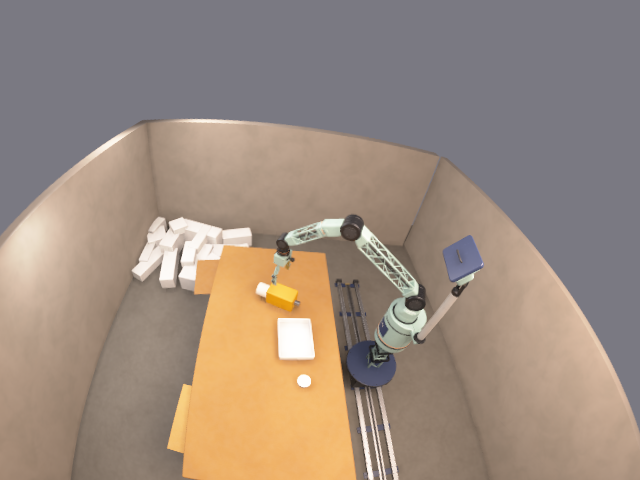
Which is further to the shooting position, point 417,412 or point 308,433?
point 417,412

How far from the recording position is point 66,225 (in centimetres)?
145.3

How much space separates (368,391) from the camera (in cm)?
223.4

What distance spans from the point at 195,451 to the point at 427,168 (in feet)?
12.611

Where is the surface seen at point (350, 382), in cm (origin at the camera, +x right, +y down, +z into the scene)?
(28.8, 134.5, 224.3)

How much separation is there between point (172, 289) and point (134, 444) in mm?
1806

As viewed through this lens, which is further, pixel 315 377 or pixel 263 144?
pixel 263 144

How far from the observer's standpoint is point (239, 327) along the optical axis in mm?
1794

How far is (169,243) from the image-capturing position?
2952 millimetres

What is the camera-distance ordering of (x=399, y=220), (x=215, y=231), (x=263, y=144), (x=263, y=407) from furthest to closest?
1. (x=399, y=220)
2. (x=215, y=231)
3. (x=263, y=144)
4. (x=263, y=407)

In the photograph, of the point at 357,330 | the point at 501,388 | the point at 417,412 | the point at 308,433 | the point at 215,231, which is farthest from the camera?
the point at 215,231

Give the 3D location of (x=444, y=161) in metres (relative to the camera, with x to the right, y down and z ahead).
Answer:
(1.681, -1.060, 3.200)

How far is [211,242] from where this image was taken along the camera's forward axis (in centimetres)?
321.3

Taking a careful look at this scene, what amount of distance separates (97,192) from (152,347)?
5.294 ft

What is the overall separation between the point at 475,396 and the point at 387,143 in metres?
3.143

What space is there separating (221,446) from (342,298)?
86.79 inches

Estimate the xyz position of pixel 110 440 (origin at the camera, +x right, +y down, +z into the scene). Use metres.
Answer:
(-1.812, 1.734, 1.293)

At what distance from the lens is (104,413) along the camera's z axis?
1456mm

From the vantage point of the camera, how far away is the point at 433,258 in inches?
132.51

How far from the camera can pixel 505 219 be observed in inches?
83.69

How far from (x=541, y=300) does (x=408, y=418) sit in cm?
162.7

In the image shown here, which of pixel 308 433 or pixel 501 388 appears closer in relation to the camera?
pixel 308 433

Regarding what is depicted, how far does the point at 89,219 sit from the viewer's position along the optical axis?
1780 mm
